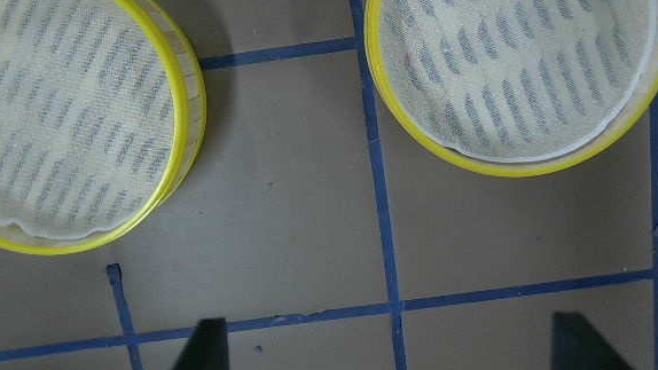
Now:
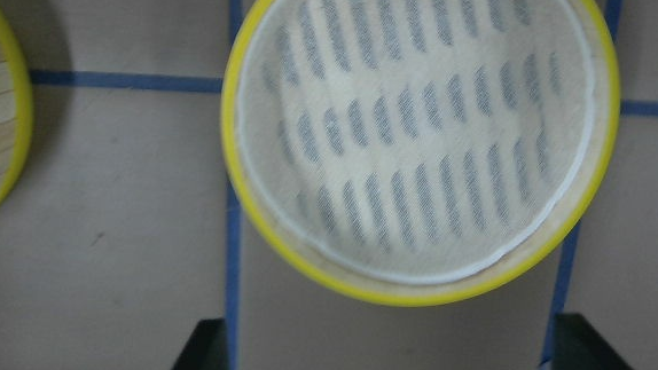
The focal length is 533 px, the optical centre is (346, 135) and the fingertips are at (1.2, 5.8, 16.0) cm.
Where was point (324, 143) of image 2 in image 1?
[443, 67]
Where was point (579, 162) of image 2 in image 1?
[652, 39]
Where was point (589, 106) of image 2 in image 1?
out of view
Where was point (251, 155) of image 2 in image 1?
[391, 84]
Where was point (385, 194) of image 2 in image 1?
[498, 99]
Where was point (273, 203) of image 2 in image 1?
[414, 120]
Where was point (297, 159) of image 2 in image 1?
[424, 84]
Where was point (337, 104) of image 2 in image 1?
[448, 34]
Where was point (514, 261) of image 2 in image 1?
[617, 125]
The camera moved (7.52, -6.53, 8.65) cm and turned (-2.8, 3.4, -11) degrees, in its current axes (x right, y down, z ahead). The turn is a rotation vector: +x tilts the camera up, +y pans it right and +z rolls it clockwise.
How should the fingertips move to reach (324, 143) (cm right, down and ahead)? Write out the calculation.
Same point in image 1: (443, 67)
Lens distortion: small
Corrected for the turn = (443, 67) rotated by (2.8, -3.4, 11) degrees = (425, 58)
Shift in x = 425 - 324 = 101 px
Pixels from centre = 425 - 346 = 79 px
Depth = (focal length × move right - pixels from centre × move ahead) / shift = (533 × 7.52 - 79 × 8.65) / 101 = (4008.16 - 683.35) / 101 = 3324.81 / 101 = 32.9 cm
Right of the camera = (x - centre x) × depth / focal length = (324 - 346) × 32.9 / 533 = -1.4 cm
Down from the camera = (y - centre y) × depth / focal length = (143 - 135) × 32.9 / 533 = 0.5 cm
From the fingertips = (right, down, depth) - fingertips = (-1.4, 0.5, 32.9) - (1.2, 5.8, 16.0) = (-2.6, -5.3, 16.9) cm
Is that point where the fingertips would close? no
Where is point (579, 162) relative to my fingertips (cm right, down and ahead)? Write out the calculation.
Same point in image 1: (652, 39)
Lens distortion: small
Corrected for the turn = (652, 39) rotated by (2.8, -3.4, 11) degrees = (628, 72)
Shift in y = 72 - 162 = -90 px
Pixels from centre = 72 - 135 = -63 px
Depth = (focal length × move down - pixels from centre × move ahead) / shift = (533 × (-6.53) - (-63) × 8.65) / (-90) = (-3480.49 - (-544.95)) / (-90) = -2935.54 / (-90) = 32.6 cm
Right of the camera = (x - centre x) × depth / focal length = (579 - 346) × 32.6 / 533 = 14.3 cm
Down from the camera = (y - centre y) × depth / focal length = (162 - 135) × 32.6 / 533 = 1.7 cm
From the fingertips = (right, down, depth) - fingertips = (14.3, 1.7, 32.6) - (1.2, 5.8, 16.0) = (13.1, -4.1, 16.6) cm
Is that point where the fingertips would close? no
